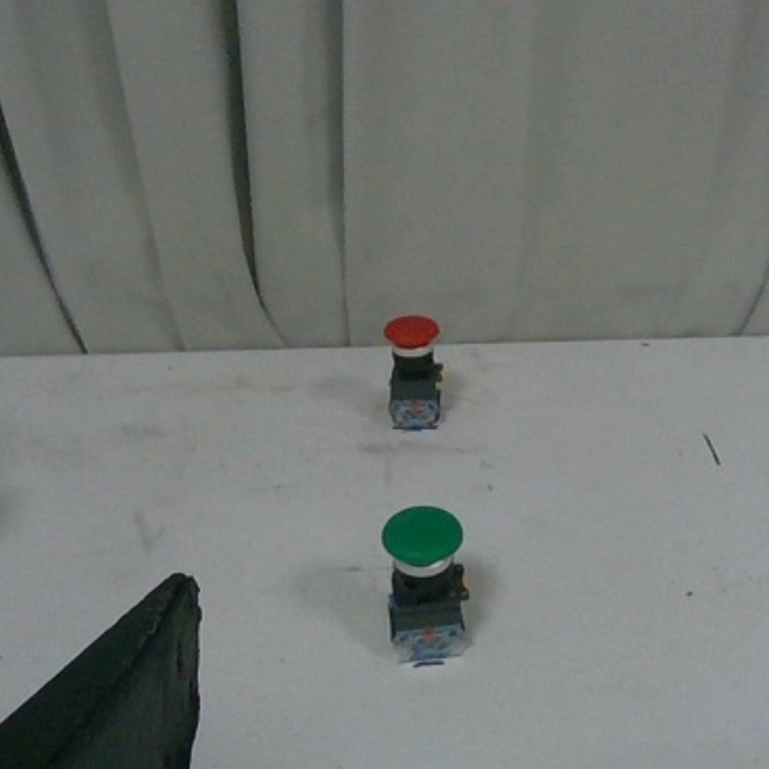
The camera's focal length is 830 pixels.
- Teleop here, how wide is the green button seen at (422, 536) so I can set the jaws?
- Looks like 3.8 centimetres.
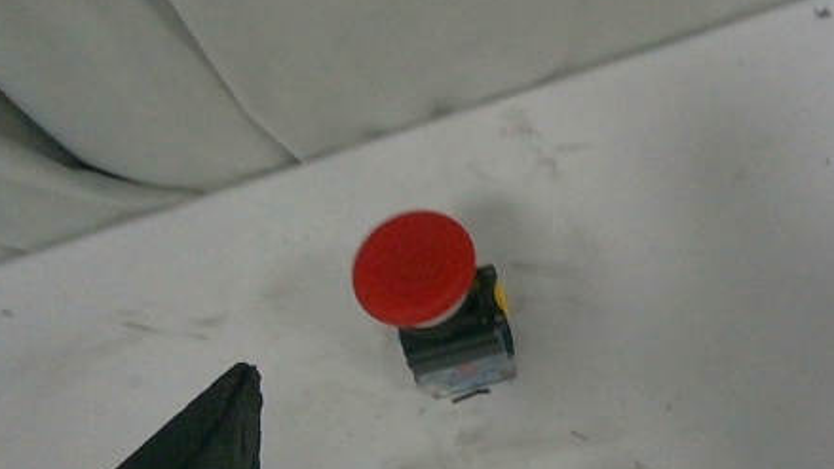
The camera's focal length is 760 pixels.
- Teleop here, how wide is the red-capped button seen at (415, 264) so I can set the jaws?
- Looks like 3.7 centimetres.
